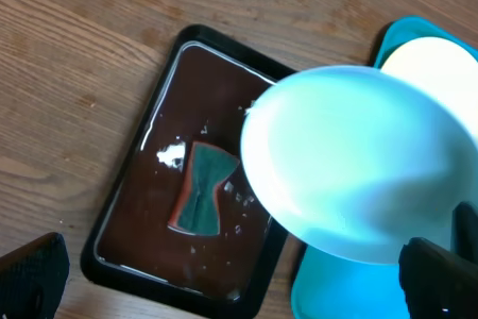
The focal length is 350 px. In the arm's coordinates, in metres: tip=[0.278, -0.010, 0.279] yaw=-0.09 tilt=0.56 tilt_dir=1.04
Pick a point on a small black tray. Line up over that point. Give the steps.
Small black tray: at (192, 299)
Spot straight below the gripper: (164, 173)
Offset right in the picture ~ 0.032 m
Offset up in the picture ~ -0.135 m
Picture right, in the arm's axes = (cos(yaw), sin(yaw)) = (cos(-0.09), sin(-0.09)) = (0.996, -0.090)
Picture up, in the arm's axes = (-sin(yaw), cos(yaw)) = (0.090, 0.996)
Move = offset right * picture right + offset up * picture up = 0.032 * (0.996, -0.090) + (-0.135) * (0.090, 0.996) = (0.020, -0.137) m
Goal = tip + move = (0.278, -0.010) + (0.020, -0.137) = (0.298, -0.147) m
Distance to move = sqrt(0.020**2 + (-0.137)**2) = 0.138 m
Lined up already (within 0.02 m)? 0.138 >= 0.02, so no
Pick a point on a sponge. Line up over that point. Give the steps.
Sponge: at (214, 163)
Spot straight below the gripper: (164, 173)
Offset right in the picture ~ 0.053 m
Offset up in the picture ~ 0.011 m
Picture right, in the arm's axes = (cos(yaw), sin(yaw)) = (cos(-0.09), sin(-0.09)) = (0.996, -0.090)
Picture up, in the arm's axes = (-sin(yaw), cos(yaw)) = (0.090, 0.996)
Move = offset right * picture right + offset up * picture up = 0.053 * (0.996, -0.090) + 0.011 * (0.090, 0.996) = (0.054, 0.006) m
Goal = tip + move = (0.278, -0.010) + (0.054, 0.006) = (0.332, -0.004) m
Distance to move = sqrt(0.054**2 + 0.006**2) = 0.054 m
Lined up already (within 0.02 m)? 0.054 >= 0.02, so no
